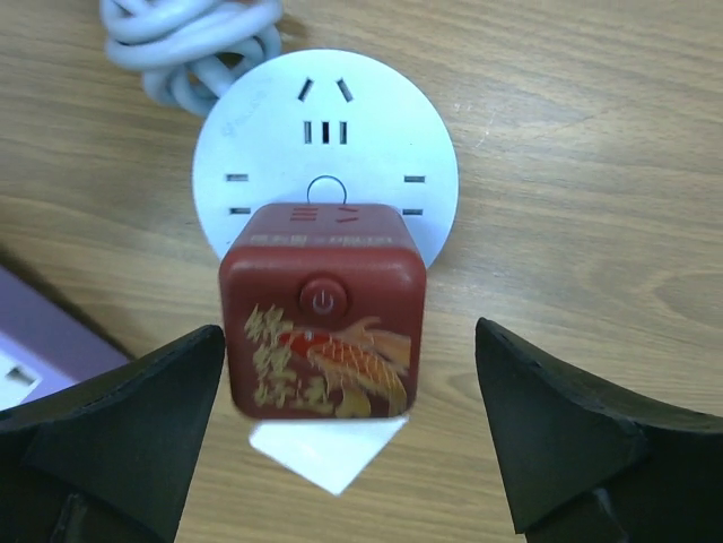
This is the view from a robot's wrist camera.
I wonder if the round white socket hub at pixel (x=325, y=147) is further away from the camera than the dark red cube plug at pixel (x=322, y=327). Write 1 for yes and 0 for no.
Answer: 1
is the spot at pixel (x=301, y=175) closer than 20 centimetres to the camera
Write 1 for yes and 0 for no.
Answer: 1
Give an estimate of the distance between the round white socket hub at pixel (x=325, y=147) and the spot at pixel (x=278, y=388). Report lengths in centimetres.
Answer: about 8.5 centimetres
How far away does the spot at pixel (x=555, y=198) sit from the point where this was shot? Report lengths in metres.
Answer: about 0.198 metres
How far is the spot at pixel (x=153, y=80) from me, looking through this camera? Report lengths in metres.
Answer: about 0.146 metres
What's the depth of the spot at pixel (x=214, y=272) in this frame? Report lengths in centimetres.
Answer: about 20.8 centimetres
